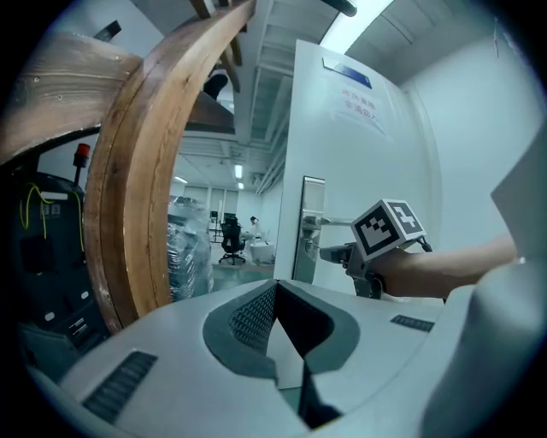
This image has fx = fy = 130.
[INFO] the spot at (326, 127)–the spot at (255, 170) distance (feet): 10
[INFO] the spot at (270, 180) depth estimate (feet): 11
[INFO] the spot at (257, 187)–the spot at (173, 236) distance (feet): 10
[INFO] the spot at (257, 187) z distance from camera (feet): 12
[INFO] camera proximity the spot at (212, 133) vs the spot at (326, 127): spot at (326, 127)
